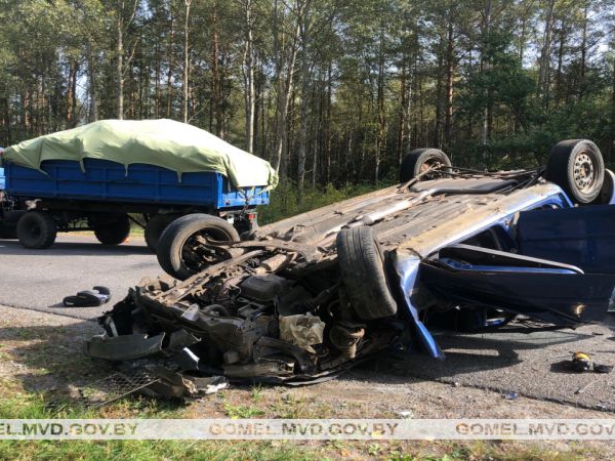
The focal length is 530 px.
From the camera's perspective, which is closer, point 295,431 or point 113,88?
point 295,431

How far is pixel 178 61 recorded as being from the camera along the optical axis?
30478 mm

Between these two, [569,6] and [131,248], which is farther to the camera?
[569,6]

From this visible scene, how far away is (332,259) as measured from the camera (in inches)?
142

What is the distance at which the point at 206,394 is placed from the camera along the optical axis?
302 cm

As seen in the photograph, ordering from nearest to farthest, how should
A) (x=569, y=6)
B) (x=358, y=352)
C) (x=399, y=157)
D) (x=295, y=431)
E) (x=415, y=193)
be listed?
1. (x=295, y=431)
2. (x=358, y=352)
3. (x=415, y=193)
4. (x=569, y=6)
5. (x=399, y=157)

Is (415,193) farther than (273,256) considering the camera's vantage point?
Yes

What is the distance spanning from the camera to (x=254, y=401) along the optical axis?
3112 millimetres

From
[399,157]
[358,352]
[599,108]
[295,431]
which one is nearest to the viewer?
[295,431]

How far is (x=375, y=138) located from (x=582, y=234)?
33.0 meters

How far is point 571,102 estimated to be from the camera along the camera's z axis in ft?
70.6

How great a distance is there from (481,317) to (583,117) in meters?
17.4

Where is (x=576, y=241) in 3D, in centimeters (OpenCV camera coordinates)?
(235, 9, 470)

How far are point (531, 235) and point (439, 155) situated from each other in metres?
2.32

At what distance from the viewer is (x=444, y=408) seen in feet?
10.1

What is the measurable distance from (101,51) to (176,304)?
25483 mm

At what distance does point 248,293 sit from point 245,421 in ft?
3.27

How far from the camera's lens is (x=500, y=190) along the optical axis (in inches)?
212

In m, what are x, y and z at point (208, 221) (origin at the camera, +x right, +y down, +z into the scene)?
(-0.92, -0.08, 4.89)

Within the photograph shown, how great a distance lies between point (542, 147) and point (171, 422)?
60.0 ft

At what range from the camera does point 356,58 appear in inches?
1187

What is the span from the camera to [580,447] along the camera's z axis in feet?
8.35

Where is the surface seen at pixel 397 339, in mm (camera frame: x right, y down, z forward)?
(636, 775, 3789)
